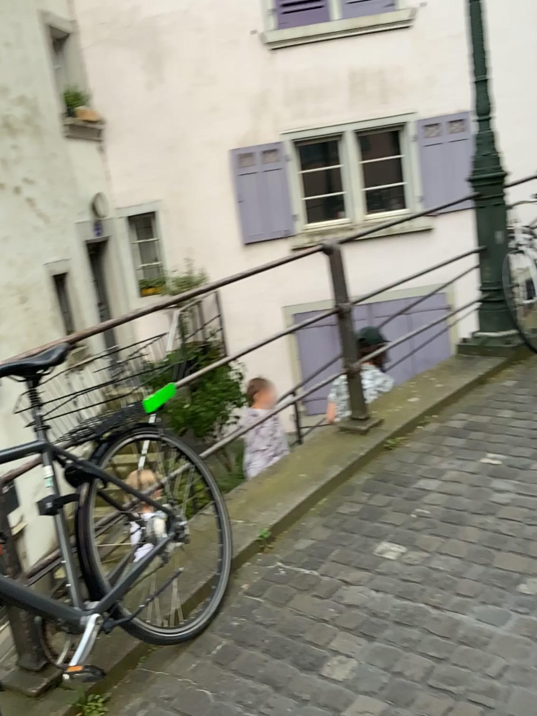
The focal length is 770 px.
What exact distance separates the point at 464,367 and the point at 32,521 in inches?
116

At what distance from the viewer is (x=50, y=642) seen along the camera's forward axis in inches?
88.3

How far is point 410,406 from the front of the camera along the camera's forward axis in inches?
158

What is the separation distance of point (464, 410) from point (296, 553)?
1.50 meters

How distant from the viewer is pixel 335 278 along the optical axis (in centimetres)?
365

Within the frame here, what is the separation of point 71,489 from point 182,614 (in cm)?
60

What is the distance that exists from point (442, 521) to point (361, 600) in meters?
0.58

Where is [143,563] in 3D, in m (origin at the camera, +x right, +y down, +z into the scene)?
(-0.38, 0.63, 2.33)

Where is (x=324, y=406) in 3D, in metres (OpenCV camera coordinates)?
(0.32, 0.28, 4.37)

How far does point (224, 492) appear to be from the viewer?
327cm

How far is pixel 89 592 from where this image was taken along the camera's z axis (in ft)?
7.27

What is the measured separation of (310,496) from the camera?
3.22 metres

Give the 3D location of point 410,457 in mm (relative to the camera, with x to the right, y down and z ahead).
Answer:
(646, 449, 3493)

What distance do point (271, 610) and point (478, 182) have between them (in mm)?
2998

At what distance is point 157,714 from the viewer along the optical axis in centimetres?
211

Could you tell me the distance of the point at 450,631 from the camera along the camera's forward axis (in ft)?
7.46

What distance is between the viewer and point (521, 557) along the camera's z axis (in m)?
2.60
